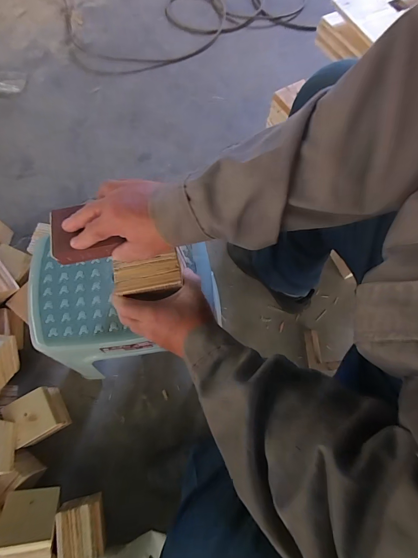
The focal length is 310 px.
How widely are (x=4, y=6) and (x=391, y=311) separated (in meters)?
1.801

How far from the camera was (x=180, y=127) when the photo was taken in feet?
3.470

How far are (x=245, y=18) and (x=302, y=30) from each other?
0.758ft

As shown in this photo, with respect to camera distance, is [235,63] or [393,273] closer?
[393,273]

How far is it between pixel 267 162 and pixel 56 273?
40.6cm

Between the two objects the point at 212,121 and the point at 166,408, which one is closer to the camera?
the point at 166,408

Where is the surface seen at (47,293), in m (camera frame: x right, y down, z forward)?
(-0.270, 0.025, 0.517)

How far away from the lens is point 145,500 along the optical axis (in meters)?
0.661

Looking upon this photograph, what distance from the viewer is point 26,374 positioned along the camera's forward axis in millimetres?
768

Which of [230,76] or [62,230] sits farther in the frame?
[230,76]

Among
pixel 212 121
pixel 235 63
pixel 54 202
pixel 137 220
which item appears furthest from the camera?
pixel 235 63

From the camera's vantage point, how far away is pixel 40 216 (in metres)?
0.939

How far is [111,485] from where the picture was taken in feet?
2.196

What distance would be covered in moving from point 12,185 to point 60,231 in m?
0.704

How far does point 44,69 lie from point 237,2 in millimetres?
819

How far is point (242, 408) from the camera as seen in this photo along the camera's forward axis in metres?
0.283

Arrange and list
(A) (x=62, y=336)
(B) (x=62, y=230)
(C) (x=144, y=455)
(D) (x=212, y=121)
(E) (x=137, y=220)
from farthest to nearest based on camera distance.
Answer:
1. (D) (x=212, y=121)
2. (C) (x=144, y=455)
3. (A) (x=62, y=336)
4. (B) (x=62, y=230)
5. (E) (x=137, y=220)

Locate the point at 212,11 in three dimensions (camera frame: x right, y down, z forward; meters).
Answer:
(0.015, -1.052, 1.267)

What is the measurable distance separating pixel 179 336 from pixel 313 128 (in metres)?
0.279

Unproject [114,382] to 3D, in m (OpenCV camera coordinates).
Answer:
(-0.235, 0.260, 0.757)

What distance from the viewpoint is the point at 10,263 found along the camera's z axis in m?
0.798

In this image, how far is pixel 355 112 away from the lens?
25.8 centimetres

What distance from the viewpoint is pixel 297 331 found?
795 millimetres
